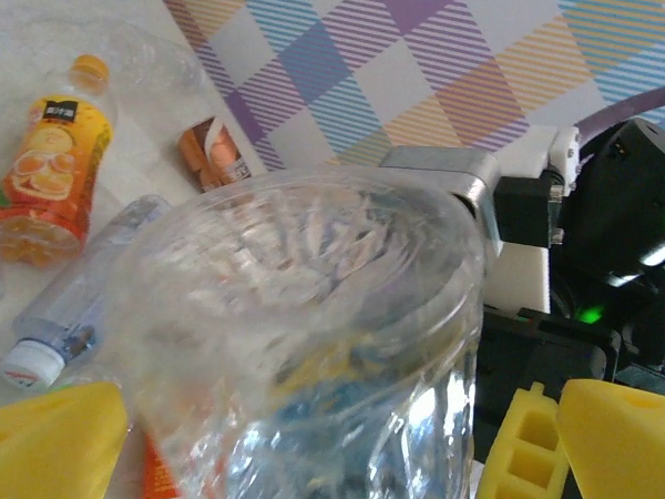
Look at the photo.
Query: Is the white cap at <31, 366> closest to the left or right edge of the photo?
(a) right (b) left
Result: b
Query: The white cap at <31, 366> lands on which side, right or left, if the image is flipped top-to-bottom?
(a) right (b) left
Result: b
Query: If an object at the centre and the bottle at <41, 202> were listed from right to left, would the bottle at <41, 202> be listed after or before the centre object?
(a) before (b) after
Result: b
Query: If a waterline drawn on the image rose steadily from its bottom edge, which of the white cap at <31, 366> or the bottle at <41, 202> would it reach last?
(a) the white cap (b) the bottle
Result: b
